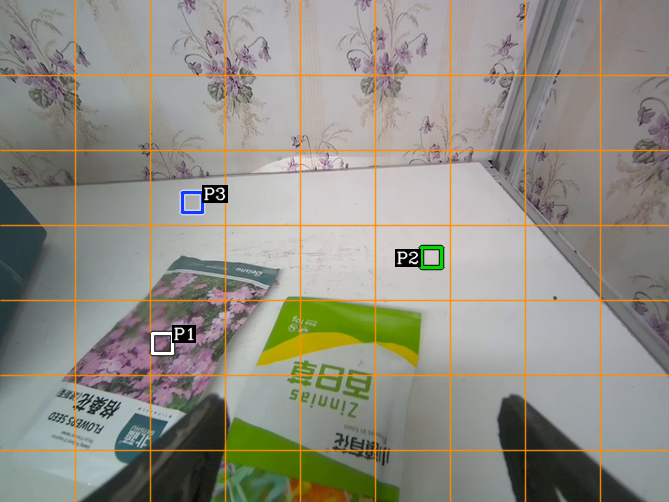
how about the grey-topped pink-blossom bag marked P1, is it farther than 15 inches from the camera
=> No
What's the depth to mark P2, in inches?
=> The camera is 11.2 inches from mark P2.
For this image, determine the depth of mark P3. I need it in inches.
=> Its depth is about 15.2 inches.
